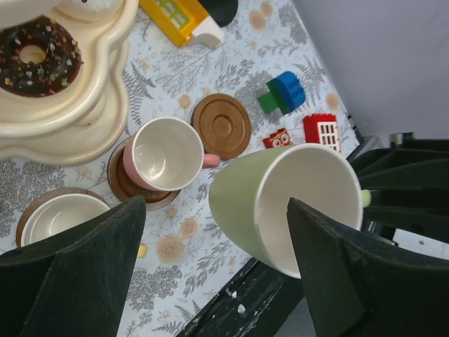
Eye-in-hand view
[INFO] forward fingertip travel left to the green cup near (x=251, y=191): 1 centimeter.
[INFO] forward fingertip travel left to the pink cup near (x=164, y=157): 19 centimeters.
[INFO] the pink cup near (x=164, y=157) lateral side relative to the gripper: Left.
